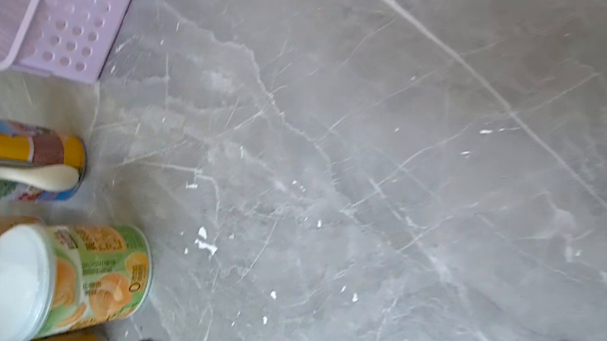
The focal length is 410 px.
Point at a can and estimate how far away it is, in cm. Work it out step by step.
Pixel: (64, 278)
Edge pixels: (50, 227), (76, 329)
Size in the image = √((76 - 50)² + (329 - 227)²) = 105 px
Actual size ≈ 7.4 cm
Depth = focal length × actual size / size in the image = 410 × 7.4 / 105 = 28.9 cm
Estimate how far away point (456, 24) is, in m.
0.27
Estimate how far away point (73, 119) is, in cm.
43.5
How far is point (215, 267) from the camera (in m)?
0.32
